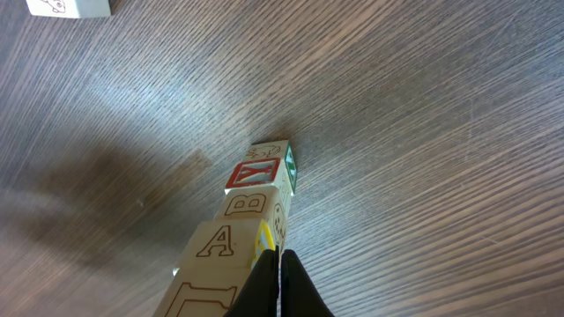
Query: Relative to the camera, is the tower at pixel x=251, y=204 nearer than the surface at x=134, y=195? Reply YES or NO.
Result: YES
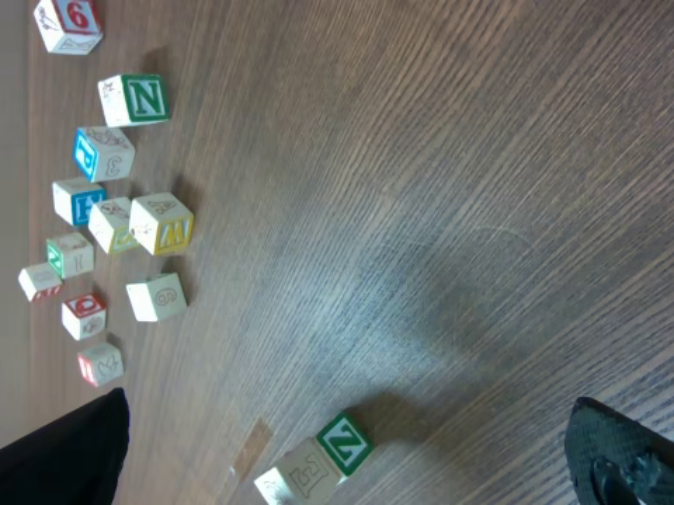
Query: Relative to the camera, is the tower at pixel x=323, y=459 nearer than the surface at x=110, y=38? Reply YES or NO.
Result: YES
